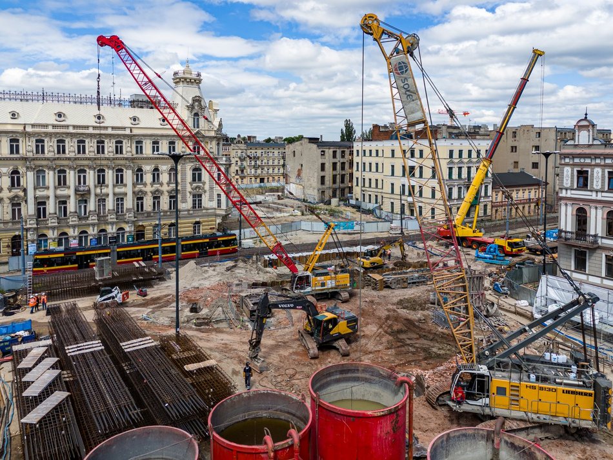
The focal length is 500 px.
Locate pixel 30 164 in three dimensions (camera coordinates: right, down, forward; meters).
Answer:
(-28.25, -6.74, 51.16)

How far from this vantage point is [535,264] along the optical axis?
152 feet

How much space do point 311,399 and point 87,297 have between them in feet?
101

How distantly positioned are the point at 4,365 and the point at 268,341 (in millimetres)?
13849

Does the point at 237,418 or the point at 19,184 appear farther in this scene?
the point at 19,184

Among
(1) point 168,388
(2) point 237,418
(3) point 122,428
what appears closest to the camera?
(2) point 237,418

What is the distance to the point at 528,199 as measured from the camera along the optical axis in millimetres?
77062

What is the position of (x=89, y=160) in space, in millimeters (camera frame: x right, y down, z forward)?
(-23687, -7532, 54500)

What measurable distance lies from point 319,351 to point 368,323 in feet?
17.7

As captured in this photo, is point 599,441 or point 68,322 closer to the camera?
point 599,441

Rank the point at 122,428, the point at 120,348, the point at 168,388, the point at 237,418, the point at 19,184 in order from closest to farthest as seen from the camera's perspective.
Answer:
1. the point at 237,418
2. the point at 122,428
3. the point at 168,388
4. the point at 120,348
5. the point at 19,184

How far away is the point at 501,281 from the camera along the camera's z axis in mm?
41375

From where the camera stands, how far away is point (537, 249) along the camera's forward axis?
52250 millimetres

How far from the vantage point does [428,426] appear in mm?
20125

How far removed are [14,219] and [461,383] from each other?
158 feet

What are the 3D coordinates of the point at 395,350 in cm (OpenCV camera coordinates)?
(506, 684, 2831)

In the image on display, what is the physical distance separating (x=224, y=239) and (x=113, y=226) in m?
12.9

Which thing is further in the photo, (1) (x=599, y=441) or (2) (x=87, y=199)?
(2) (x=87, y=199)

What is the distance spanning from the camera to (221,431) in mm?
15023

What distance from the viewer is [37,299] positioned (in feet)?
116

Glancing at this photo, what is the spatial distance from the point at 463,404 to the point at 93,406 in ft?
48.7

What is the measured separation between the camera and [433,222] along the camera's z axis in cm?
2862

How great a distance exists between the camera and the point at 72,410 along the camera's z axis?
1967cm
